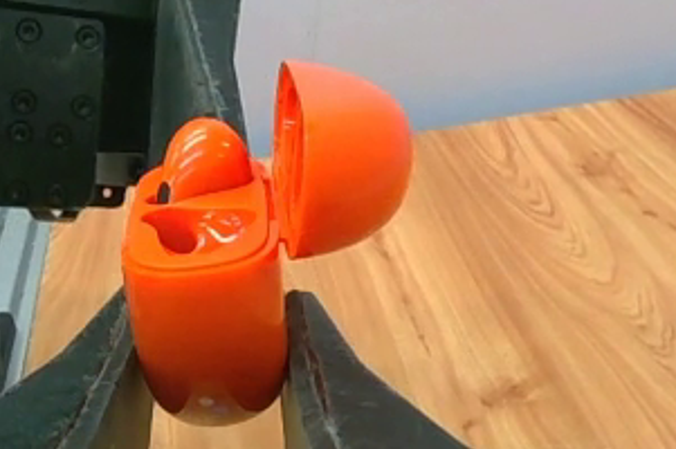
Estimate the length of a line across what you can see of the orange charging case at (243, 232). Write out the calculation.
Actual span ≈ 4.8 cm
Endpoints: (148, 382), (346, 74)
Apparent span = √((346 − 148)² + (382 − 74)²) = 366 px
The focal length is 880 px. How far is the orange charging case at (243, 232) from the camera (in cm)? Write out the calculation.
Distance = focal length × actual span ÷ apparent span = 880 × 4.8 ÷ 366 = 11.5 cm
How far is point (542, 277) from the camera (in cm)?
57.1
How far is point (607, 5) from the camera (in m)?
0.757
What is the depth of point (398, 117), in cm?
11.5
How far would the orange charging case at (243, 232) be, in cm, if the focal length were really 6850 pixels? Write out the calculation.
Distance = focal length × actual span ÷ apparent span = 6850 × 4.8 ÷ 366 = 89.8 cm
